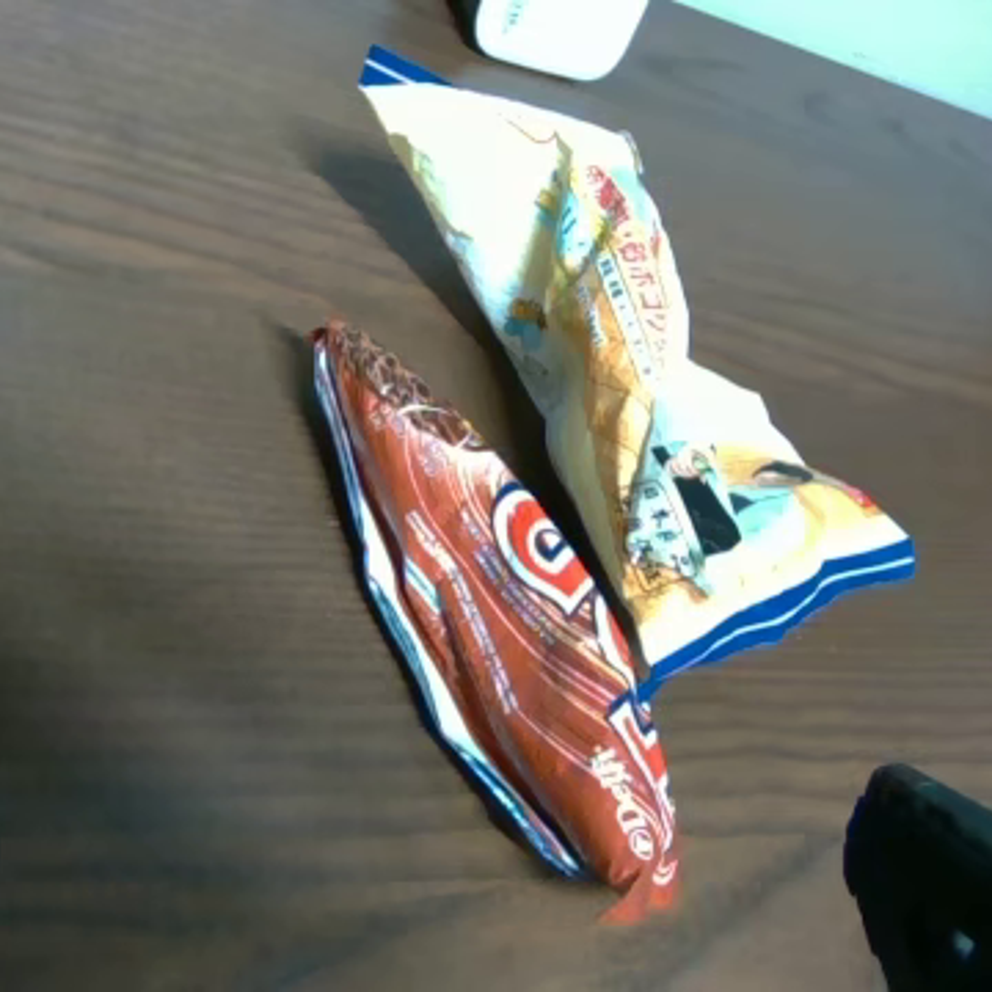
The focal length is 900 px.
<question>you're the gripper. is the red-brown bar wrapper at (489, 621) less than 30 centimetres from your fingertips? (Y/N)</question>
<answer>Y</answer>
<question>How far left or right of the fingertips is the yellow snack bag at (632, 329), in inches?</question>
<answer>2.3 inches to the right</answer>
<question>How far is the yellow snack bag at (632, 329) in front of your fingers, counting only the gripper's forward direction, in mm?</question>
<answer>167 millimetres</answer>
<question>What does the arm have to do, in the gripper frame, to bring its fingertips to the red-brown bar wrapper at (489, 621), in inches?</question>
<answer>0.7 inches to the right, then 2.0 inches down, then 4.3 inches forward</answer>
